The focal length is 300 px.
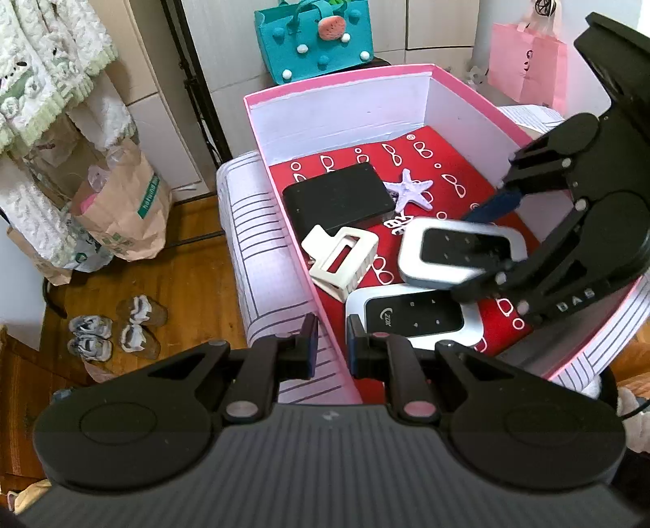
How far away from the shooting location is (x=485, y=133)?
25.0cm

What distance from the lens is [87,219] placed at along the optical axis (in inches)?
26.51

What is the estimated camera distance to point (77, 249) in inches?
30.51

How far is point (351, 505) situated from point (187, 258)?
3.875 feet

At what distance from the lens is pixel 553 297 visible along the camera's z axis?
116 millimetres

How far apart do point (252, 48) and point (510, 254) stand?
34.75 inches

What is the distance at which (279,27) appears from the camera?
576 mm

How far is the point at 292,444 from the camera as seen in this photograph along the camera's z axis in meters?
0.05

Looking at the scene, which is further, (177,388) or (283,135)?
(283,135)

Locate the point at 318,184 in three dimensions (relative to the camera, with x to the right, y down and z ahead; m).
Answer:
(-0.008, -0.061, 0.277)

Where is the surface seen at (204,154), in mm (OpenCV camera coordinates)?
(-527, -413, 1183)

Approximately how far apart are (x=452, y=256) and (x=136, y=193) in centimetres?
92.5

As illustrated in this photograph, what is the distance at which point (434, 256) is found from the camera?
20.8 cm

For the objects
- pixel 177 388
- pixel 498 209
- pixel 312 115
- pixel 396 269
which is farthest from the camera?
pixel 312 115

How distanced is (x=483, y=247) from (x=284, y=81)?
2.347 ft

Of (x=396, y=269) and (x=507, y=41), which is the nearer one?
(x=396, y=269)

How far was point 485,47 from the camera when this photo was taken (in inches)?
35.05

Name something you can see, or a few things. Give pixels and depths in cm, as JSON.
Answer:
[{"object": "paper bag", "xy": [122, 203], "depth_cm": 74.9}, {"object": "pink bag", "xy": [526, 60], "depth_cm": 67.3}, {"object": "striped cloth", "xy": [259, 243], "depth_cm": 28.3}, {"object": "teal bag", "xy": [313, 41], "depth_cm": 64.1}]
